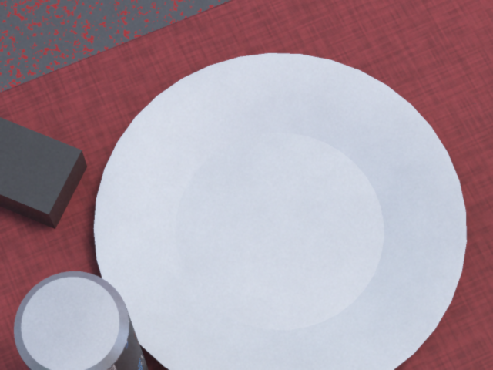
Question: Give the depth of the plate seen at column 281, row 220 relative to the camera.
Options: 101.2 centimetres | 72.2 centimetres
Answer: 72.2 centimetres

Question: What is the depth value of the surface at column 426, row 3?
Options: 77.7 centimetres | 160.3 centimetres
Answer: 77.7 centimetres

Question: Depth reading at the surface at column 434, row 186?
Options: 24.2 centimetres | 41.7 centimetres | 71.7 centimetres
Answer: 71.7 centimetres

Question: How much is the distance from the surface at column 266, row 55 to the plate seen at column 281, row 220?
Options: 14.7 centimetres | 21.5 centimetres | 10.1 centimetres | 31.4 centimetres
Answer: 10.1 centimetres

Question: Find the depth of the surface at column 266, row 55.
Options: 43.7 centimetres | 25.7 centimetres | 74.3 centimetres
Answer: 74.3 centimetres

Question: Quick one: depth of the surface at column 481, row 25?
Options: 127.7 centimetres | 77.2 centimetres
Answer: 77.2 centimetres

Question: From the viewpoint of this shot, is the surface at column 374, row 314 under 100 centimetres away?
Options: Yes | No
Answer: Yes

